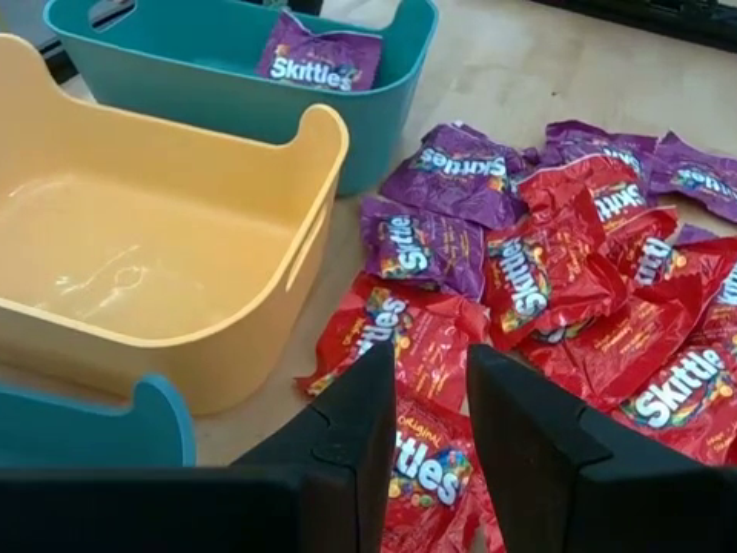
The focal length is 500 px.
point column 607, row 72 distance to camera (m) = 0.446
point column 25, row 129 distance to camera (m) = 0.273
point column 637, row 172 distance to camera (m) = 0.312
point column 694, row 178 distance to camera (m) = 0.330
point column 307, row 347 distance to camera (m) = 0.237
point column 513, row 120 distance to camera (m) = 0.383
